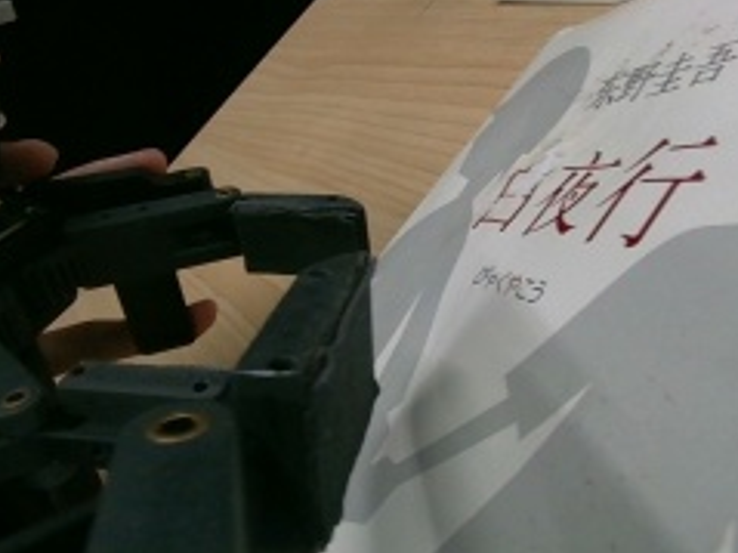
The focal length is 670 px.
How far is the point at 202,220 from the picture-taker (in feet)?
0.657

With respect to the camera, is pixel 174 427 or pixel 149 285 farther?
pixel 149 285

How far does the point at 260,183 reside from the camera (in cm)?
36.2

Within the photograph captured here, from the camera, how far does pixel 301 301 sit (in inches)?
3.87

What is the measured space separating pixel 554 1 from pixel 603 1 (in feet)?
0.092

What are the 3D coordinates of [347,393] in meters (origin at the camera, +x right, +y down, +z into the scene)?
(-0.003, 0.016, 0.091)

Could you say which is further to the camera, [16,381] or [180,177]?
[180,177]

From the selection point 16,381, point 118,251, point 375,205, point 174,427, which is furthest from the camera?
point 375,205

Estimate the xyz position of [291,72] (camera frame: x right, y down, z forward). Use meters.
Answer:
(-0.047, -0.129, 0.433)

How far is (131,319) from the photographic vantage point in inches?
8.70

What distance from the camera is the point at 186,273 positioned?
35.8 centimetres

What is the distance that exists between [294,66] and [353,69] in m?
0.081

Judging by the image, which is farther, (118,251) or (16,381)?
(118,251)

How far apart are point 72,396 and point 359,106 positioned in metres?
0.254

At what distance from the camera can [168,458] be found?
70 mm

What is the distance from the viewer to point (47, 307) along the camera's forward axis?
7.87 inches

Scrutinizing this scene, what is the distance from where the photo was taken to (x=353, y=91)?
1.157 feet

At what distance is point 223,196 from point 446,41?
0.162 m

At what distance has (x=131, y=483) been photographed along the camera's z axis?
0.067 m

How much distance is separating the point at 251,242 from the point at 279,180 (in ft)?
0.495

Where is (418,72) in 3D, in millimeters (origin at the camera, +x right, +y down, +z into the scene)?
(24, -96, 314)

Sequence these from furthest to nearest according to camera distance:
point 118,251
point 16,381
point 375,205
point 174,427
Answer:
point 375,205 > point 118,251 > point 16,381 > point 174,427
